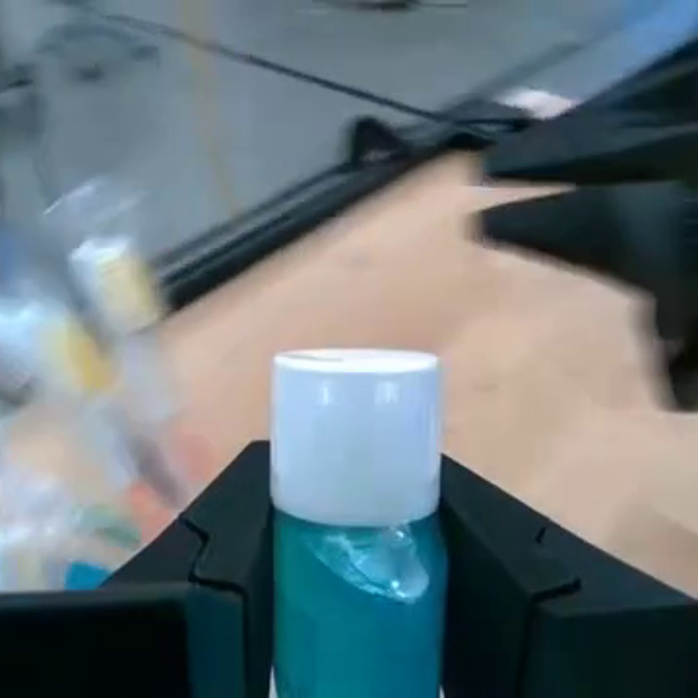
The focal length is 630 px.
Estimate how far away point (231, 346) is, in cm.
42.2
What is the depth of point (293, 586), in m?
0.078
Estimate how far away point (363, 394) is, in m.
0.078
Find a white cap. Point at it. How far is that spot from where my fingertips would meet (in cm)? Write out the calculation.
Where the fingertips would meet: at (344, 465), depth ≈ 11.0 cm
White cap: at (355, 396), depth ≈ 7.8 cm
Ahead = object depth - fingertip depth = 7.8 - 11.0 = -3.2 cm
Right of the fingertips ≈ -0.1 cm
Down from the fingertips ≈ -1.4 cm
Straight-line distance = sqrt(ahead^2 + right^2 + down^2) = sqrt((-3.2)^2 + (-0.1)^2 + (-1.4)^2) = 3.5 cm
